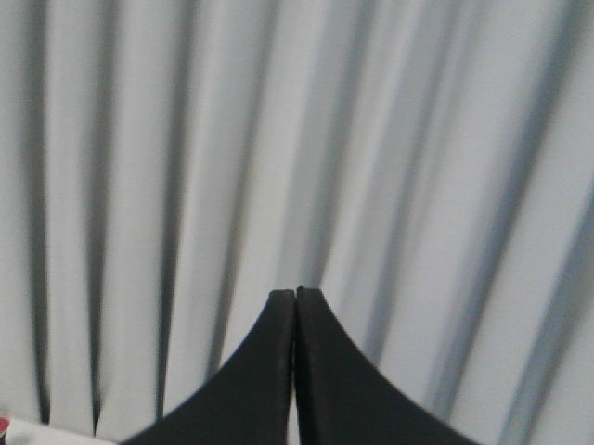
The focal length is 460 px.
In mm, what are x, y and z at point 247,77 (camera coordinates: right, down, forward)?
(-64, -185, 630)

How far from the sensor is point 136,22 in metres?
0.605

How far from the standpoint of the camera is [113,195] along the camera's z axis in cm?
69.3

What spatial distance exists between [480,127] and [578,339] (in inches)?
12.72

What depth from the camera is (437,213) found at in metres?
0.618

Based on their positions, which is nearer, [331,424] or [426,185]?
[331,424]

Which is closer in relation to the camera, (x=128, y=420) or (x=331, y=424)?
(x=331, y=424)

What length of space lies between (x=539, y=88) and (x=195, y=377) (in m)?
0.653

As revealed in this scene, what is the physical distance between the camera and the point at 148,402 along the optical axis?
0.787m

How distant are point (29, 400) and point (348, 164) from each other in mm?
714

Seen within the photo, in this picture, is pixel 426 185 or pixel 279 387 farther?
pixel 426 185

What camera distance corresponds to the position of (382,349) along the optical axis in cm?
69.4

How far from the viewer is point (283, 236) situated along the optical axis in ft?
2.093

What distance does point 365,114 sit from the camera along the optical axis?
0.615 metres

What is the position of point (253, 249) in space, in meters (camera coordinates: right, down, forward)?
(-0.059, 0.055, 0.663)

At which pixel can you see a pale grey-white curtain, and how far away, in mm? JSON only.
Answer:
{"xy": [391, 139], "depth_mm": 605}

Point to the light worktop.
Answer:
(56, 434)

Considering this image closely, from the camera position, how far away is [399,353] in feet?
2.214

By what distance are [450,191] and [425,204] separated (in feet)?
0.130
